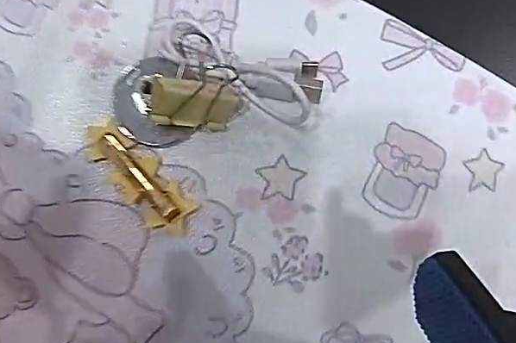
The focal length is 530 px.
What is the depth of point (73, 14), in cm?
23.7
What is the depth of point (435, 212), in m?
0.206
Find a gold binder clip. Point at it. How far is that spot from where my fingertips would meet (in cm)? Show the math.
Where the fingertips would meet: at (196, 246), depth ≈ 12.9 cm
Gold binder clip: at (138, 177), depth ≈ 21.7 cm
Ahead = object depth − fingertip depth = 21.7 − 12.9 = 8.8 cm
Right of the fingertips ≈ -2.3 cm
Down from the fingertips ≈ -0.5 cm
Straight-line distance = √(ahead² + right² + down²) = √(8.8² + (-2.3)² + (-0.5)²) = 9.1 cm
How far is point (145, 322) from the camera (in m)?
0.212
